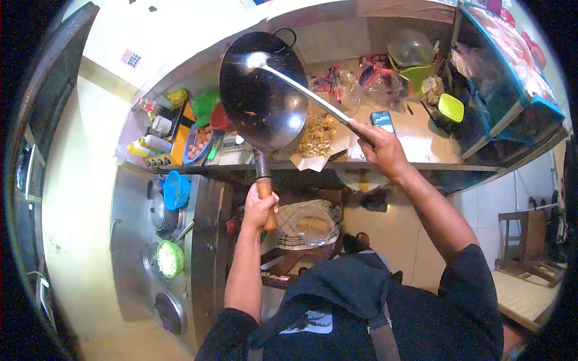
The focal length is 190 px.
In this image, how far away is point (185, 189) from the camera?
36.65 inches

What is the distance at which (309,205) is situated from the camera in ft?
3.300

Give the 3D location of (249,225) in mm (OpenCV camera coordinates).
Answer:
(-106, 101, 417)

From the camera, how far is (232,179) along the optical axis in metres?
1.198

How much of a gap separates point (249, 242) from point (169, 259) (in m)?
0.766

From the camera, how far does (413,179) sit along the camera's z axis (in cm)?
30.1

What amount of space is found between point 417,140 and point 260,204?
58.0cm

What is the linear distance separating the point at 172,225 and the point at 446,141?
146.0cm

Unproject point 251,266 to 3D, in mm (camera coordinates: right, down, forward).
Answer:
(-103, 201, 401)

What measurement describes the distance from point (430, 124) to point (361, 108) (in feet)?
0.950

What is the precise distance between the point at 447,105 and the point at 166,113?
136.5 cm

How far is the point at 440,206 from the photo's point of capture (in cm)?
26.6

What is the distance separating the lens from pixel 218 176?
1.059 metres

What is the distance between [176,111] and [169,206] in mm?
566

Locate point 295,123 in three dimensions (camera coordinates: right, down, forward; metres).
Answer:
(-0.001, -0.193, 0.597)

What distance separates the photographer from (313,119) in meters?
0.724

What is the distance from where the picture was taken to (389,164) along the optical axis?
31.8 cm

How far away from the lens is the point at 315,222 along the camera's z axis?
0.973 metres
